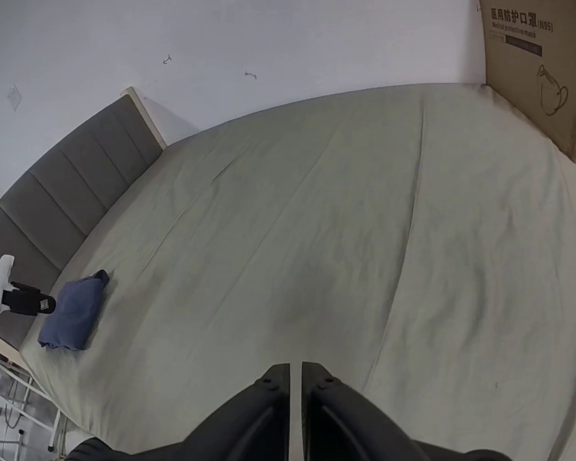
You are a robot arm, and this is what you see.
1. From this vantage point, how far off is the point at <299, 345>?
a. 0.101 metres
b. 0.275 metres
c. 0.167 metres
b. 0.275 metres
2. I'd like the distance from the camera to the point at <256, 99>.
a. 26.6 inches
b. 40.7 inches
b. 40.7 inches
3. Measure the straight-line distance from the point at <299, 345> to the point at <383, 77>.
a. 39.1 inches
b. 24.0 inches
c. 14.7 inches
a. 39.1 inches
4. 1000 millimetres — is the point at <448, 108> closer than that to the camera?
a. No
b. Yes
b. Yes
